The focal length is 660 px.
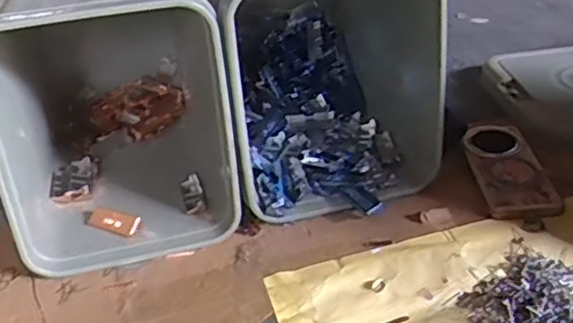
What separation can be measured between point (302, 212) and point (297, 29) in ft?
1.058

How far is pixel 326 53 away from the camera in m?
0.911

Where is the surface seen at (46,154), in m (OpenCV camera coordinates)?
(-0.278, -0.008, 0.758)

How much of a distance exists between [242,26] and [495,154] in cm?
35.1

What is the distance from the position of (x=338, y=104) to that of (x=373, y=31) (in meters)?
0.111

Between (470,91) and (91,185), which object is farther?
(470,91)

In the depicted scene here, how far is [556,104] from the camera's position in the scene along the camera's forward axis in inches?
31.48

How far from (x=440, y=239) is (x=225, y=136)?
235mm

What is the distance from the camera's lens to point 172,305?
0.601 m

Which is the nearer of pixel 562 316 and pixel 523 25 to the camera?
pixel 562 316

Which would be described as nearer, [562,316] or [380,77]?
[562,316]

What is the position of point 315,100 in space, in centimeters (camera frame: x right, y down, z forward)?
(3.7, -7.9, 85.1)

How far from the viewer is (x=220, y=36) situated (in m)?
0.574

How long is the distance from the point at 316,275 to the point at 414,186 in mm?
175

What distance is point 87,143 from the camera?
824 mm

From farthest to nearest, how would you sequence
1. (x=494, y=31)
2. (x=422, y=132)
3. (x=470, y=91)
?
(x=494, y=31), (x=470, y=91), (x=422, y=132)

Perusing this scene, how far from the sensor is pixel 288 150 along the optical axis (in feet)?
2.555

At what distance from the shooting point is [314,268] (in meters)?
0.631

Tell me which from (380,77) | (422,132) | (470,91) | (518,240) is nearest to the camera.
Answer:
(518,240)

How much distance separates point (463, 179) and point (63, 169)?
460mm

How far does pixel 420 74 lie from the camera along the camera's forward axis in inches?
27.21

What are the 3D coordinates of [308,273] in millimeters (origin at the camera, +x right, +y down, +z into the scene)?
(21, 105, 624)

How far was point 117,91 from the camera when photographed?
35.31 inches
